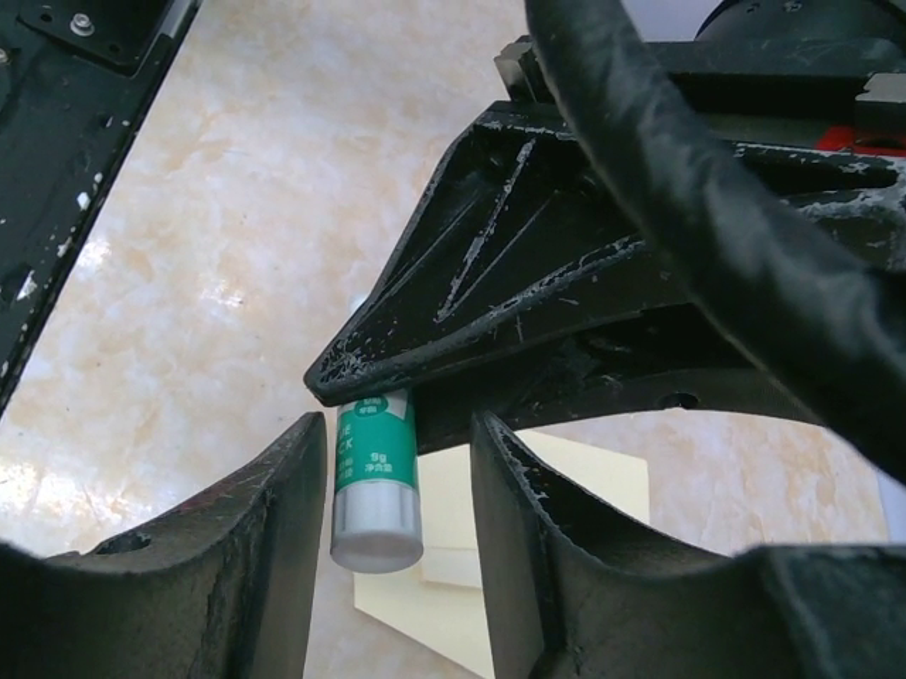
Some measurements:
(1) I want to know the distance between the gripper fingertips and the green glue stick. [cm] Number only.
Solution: 3
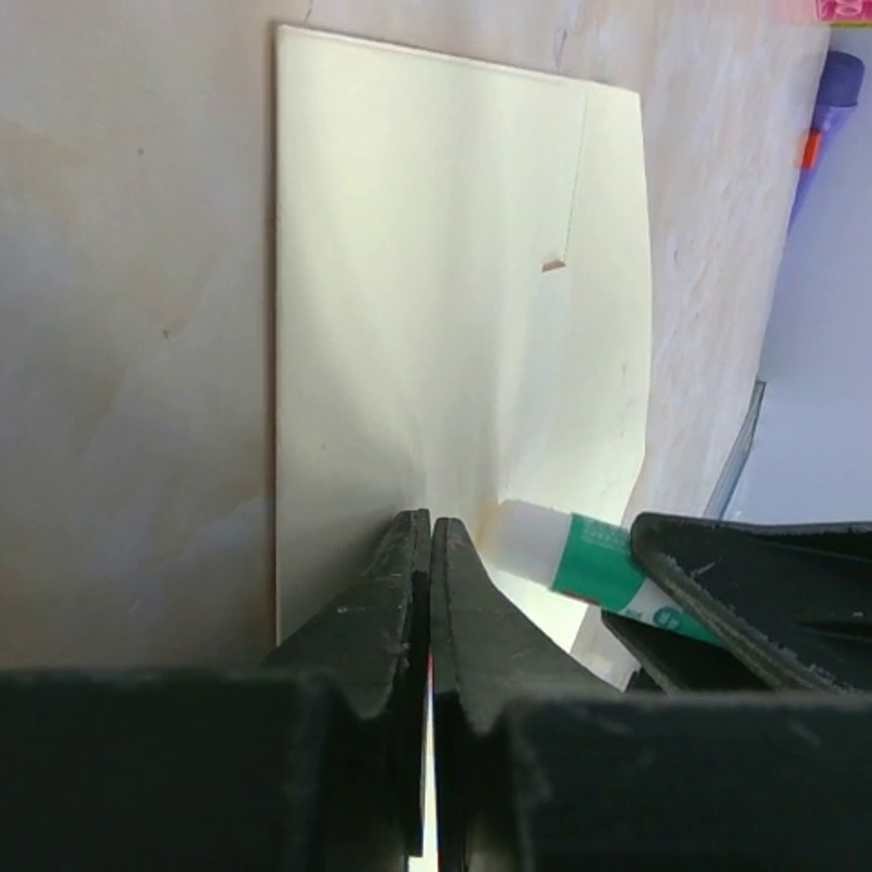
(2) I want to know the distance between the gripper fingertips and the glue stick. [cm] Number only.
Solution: 4
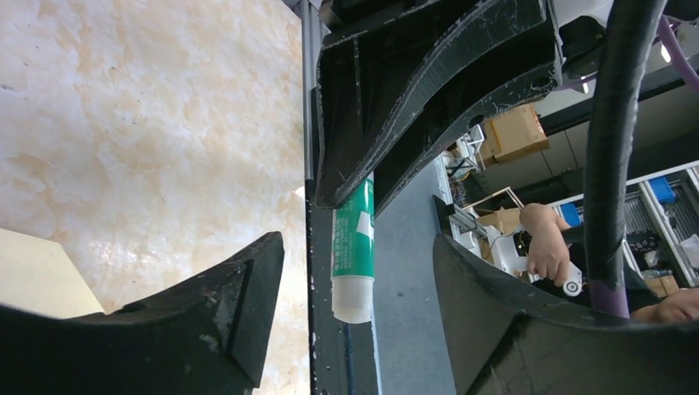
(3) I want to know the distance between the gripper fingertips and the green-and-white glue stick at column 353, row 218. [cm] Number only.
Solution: 2
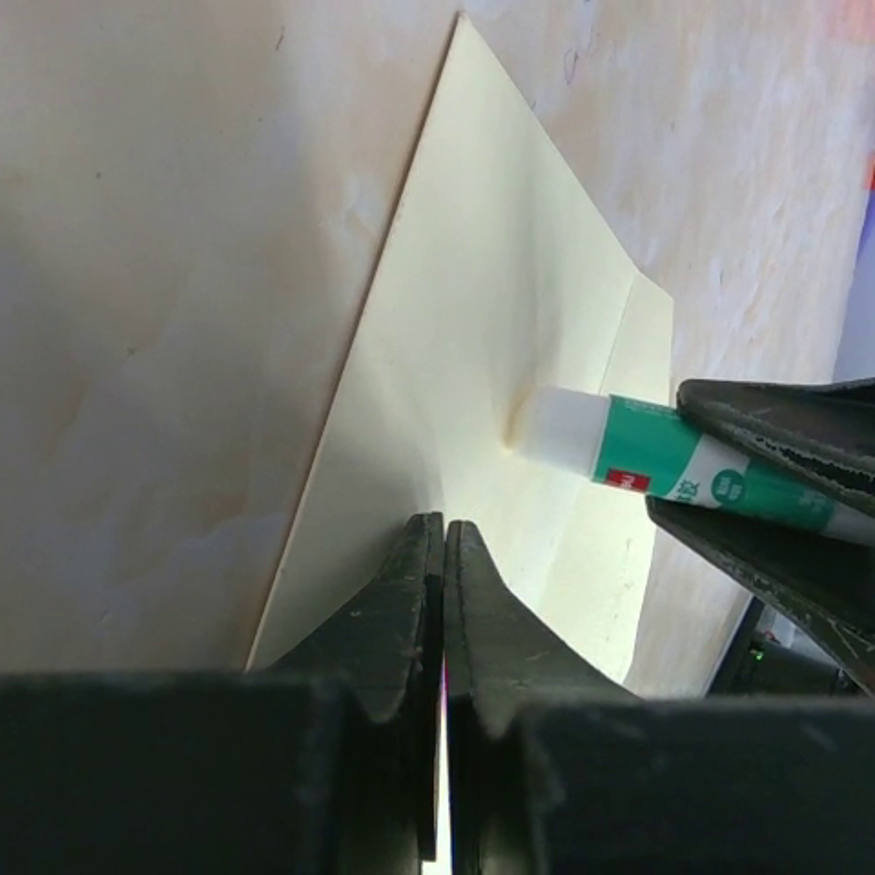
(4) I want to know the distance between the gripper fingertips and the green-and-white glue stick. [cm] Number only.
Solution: 4
